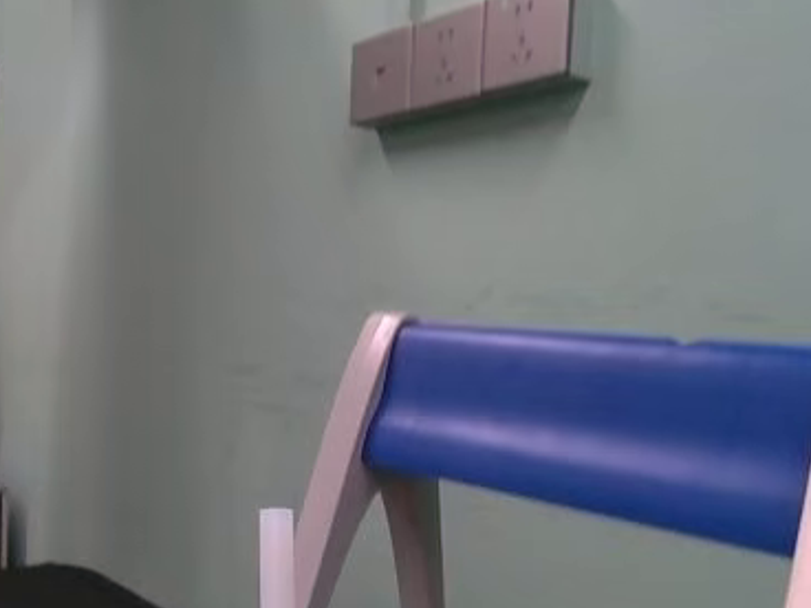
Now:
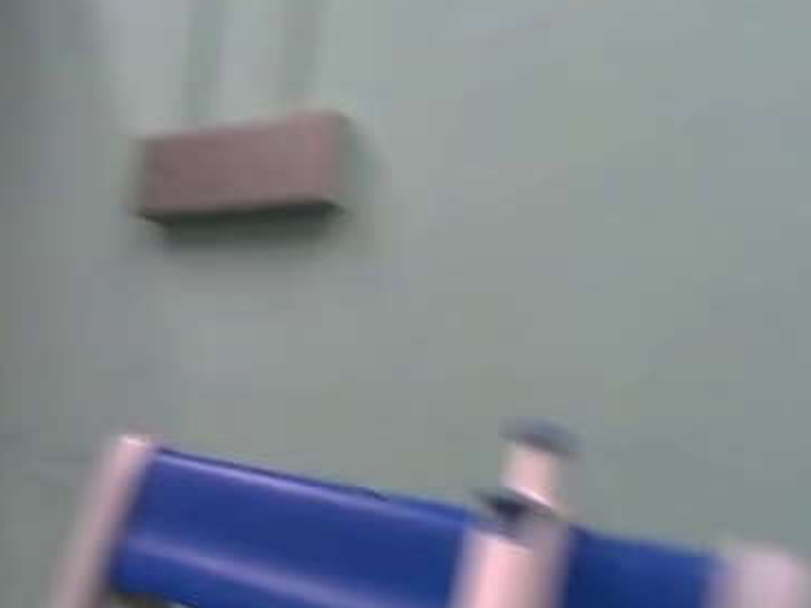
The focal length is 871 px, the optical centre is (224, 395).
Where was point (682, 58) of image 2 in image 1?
out of view
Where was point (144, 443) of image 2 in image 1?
[394, 320]
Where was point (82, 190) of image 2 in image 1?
[295, 108]
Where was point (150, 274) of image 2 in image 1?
[372, 184]
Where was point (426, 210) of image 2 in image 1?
[689, 68]
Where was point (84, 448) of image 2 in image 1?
[313, 371]
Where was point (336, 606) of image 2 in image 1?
[636, 468]
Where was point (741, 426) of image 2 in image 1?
out of view
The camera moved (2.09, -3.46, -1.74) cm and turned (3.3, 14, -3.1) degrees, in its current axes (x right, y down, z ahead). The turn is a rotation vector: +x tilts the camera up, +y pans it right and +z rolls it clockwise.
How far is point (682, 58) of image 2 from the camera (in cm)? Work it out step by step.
Same point in image 1: out of view, so can't triangulate
Depth by eye ≈ 64.3 cm
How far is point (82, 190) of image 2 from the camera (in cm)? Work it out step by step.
Same point in image 1: (295, 108)
Lens distortion: small
Corrected for the turn = (295, 108) rotated by (-3.3, -14, 3.1) degrees = (95, 159)
Parallax in y = 159 - 190 = -31 px
Pixels from centre = 159 - 395 = -236 px
Depth = (focal length * move down - pixels from centre * move ahead) / parallax = (871 * (-3.46) - (-236) * (-1.74)) / (-31) = (-3013.66 - 410.64) / (-31) = -3424.3 / (-31) = 110.5 cm
